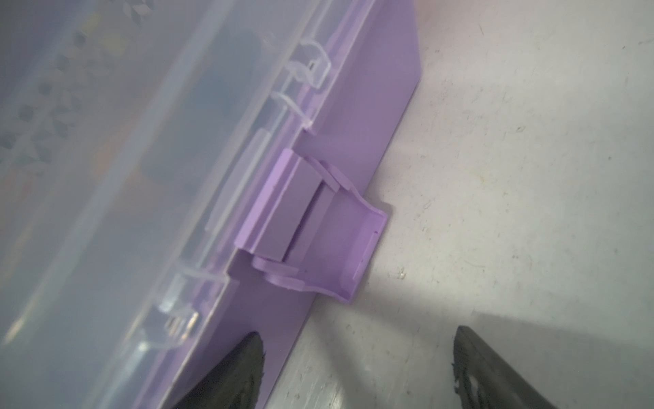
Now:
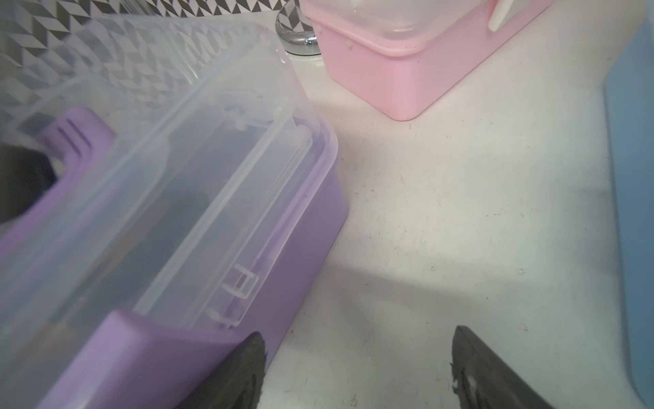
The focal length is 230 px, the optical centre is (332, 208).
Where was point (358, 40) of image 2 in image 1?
out of view
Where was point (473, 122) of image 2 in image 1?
out of view
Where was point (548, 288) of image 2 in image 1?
out of view
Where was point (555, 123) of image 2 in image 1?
out of view
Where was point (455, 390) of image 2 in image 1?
moved
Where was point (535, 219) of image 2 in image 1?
out of view
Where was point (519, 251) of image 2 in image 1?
out of view
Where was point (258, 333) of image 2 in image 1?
on the gripper
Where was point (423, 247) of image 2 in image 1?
[515, 109]
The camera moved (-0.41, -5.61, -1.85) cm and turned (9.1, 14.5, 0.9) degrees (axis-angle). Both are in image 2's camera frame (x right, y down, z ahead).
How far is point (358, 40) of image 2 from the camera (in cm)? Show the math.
Same point in image 1: out of view, so can't triangulate
Depth ≈ 17.5 cm
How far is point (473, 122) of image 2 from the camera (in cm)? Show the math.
Same point in image 1: out of view, so can't triangulate
Depth ≈ 21.3 cm
